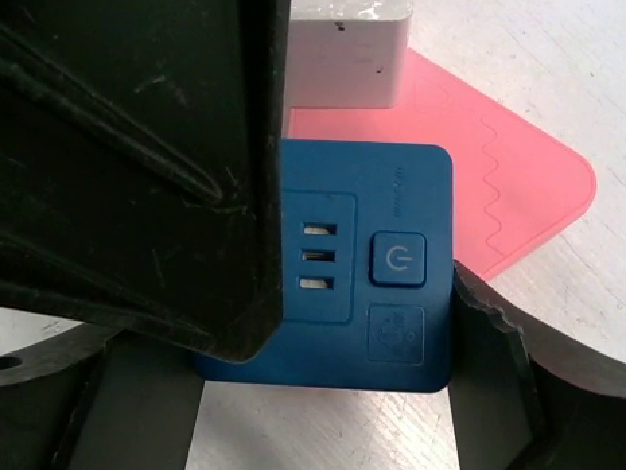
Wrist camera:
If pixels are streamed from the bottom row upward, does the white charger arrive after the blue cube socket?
yes

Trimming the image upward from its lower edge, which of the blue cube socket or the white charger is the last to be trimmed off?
the white charger

